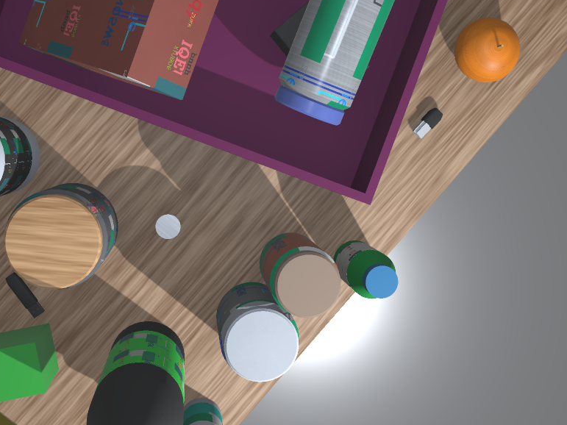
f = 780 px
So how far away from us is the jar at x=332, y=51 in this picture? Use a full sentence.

The depth at the jar at x=332, y=51 is 0.685 metres.

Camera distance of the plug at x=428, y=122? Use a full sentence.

The plug at x=428, y=122 has a depth from the camera of 0.805 metres.

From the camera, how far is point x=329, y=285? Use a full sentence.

Relative to the camera, point x=329, y=285 sits at a depth of 0.687 metres.

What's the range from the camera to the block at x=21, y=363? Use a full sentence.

Relative to the camera, the block at x=21, y=363 sits at a depth of 0.717 metres.

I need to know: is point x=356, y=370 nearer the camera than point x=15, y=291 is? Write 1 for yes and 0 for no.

0

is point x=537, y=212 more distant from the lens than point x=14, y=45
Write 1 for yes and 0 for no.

1

